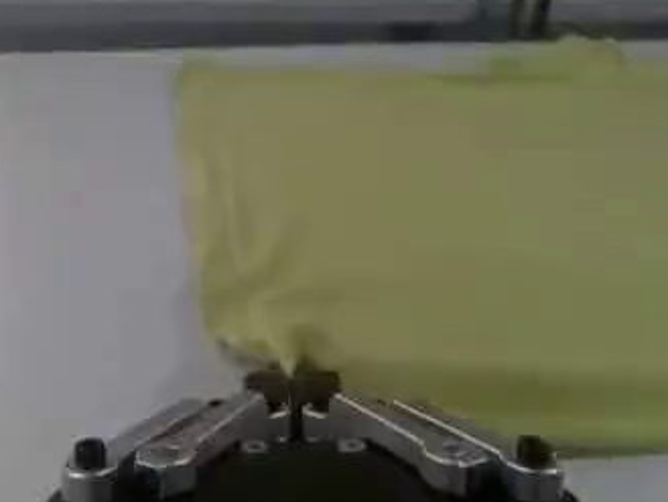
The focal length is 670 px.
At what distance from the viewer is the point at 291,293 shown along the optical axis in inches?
12.17

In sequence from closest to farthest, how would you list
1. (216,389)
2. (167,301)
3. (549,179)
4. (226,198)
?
(216,389) < (167,301) < (226,198) < (549,179)

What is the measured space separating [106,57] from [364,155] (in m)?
0.264

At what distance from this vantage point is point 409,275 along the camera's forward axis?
0.335m

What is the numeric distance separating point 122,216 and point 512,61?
0.410 m

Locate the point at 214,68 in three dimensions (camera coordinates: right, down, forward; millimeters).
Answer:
(-99, -150, 536)

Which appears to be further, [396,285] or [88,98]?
[88,98]

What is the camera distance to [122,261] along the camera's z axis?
1.037ft

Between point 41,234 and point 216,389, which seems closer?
point 216,389

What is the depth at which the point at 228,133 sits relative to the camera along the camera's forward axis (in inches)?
17.13

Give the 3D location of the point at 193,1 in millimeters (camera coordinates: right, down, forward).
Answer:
(-219, -391, 1007)

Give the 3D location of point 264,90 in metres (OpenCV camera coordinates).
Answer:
(-0.054, -0.124, 0.507)

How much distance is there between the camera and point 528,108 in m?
0.526

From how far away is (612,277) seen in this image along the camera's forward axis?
352mm

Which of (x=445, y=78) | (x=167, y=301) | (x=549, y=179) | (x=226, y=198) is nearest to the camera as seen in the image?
(x=167, y=301)

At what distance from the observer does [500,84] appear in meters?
0.562

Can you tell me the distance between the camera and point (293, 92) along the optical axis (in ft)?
1.666

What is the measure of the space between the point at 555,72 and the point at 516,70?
0.034 m

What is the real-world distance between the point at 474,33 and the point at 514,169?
79.7 cm

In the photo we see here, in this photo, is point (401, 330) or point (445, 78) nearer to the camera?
point (401, 330)

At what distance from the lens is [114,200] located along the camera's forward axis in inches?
14.22

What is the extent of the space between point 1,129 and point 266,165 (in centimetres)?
18.3

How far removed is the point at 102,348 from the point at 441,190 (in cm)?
22.3
